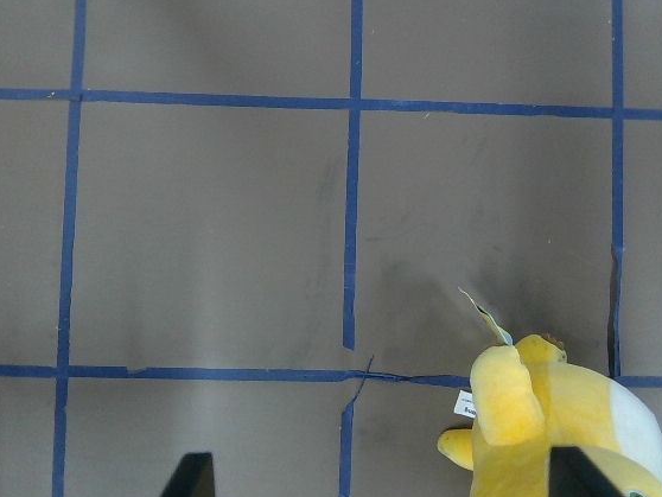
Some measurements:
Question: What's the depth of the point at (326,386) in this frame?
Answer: 47.0 cm

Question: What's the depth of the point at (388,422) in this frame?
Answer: 46.9 cm

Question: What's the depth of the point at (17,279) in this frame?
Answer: 47.2 cm

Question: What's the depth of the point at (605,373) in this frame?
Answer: 47.4 cm

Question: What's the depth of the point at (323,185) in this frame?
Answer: 48.1 cm

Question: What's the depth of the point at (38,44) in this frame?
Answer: 48.4 cm

